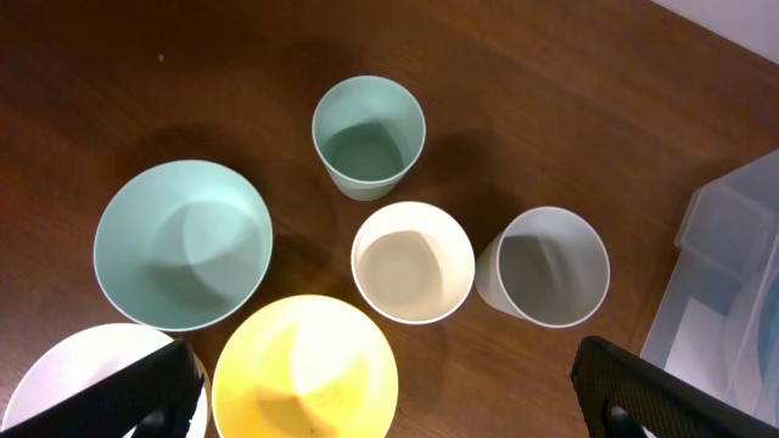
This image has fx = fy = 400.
What sign is the teal cup at (185, 232)'s horizontal offset from centre if leftward counts as positive, negative or positive? -> positive
Rotate the picture so its left edge becomes the top. Is the teal cup at (185, 232) now below or above the white cup at (412, 251)? -> above
